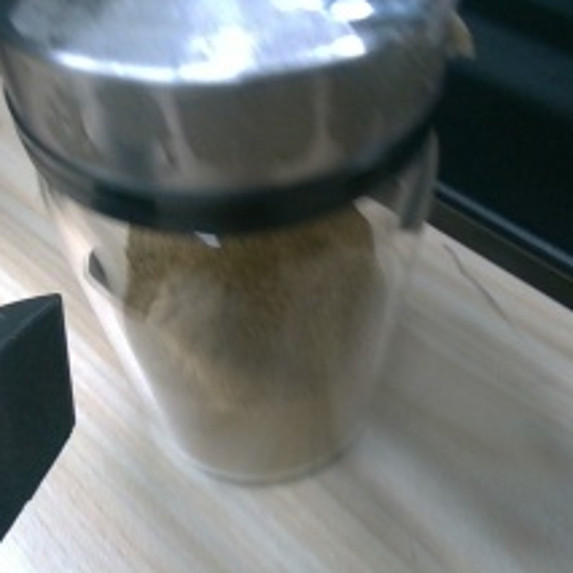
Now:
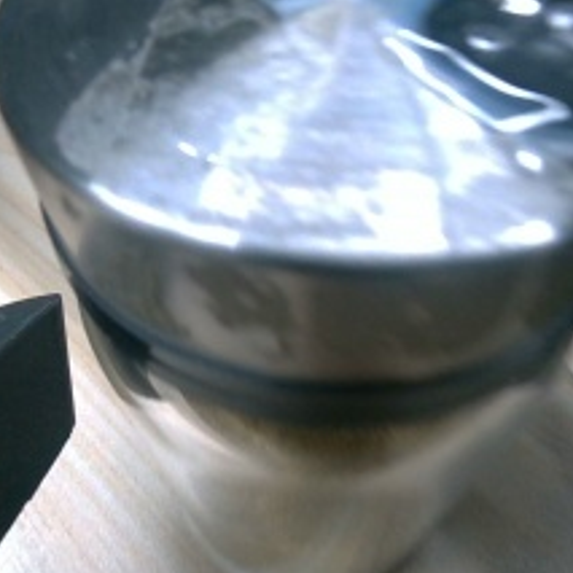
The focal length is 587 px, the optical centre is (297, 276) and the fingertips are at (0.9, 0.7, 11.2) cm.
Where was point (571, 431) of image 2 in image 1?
[490, 348]
